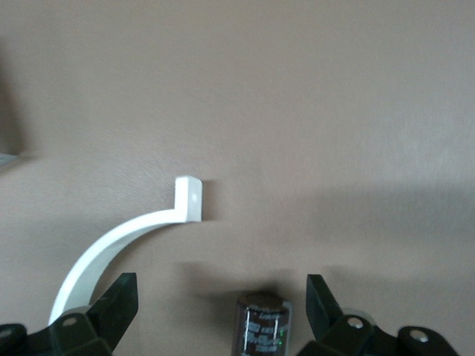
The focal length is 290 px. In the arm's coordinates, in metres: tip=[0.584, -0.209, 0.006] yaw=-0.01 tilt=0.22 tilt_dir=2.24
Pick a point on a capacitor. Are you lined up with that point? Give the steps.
Capacitor: pixel (263, 313)
Spot straight below the gripper: (226, 284)
Error right in the image ~ 0.024 m
Error up in the image ~ -0.008 m
Image right, in the arm's axes = (cos(yaw), sin(yaw)) = (cos(-0.01), sin(-0.01)) = (1.000, -0.010)
Image up, in the arm's axes = (-sin(yaw), cos(yaw)) = (0.010, 1.000)
Move = error right * image right + error up * image up = 0.024 * (1.000, -0.010) + (-0.008) * (0.010, 1.000) = (0.024, -0.008) m
New position = tip + move = (0.584, -0.209) + (0.024, -0.008) = (0.608, -0.217) m
Length of the move = sqrt(0.024**2 + (-0.008)**2) = 0.025 m
Lined up (within 0.02 m)? 0.025 >= 0.02, so no
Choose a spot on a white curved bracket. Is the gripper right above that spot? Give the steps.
White curved bracket: pixel (75, 293)
Spot straight below the gripper: (226, 284)
Error right in the image ~ -0.087 m
Error up in the image ~ -0.002 m
Image right, in the arm's axes = (cos(yaw), sin(yaw)) = (cos(-0.01), sin(-0.01)) = (1.000, -0.010)
Image up, in the arm's axes = (-sin(yaw), cos(yaw)) = (0.010, 1.000)
Move = error right * image right + error up * image up = -0.087 * (1.000, -0.010) + (-0.002) * (0.010, 1.000) = (-0.087, -0.001) m
New position = tip + move = (0.584, -0.209) + (-0.087, -0.001) = (0.497, -0.210) m
Length of the move = sqrt((-0.087)**2 + (-0.001)**2) = 0.087 m
Lined up (within 0.02 m)? 0.087 >= 0.02, so no
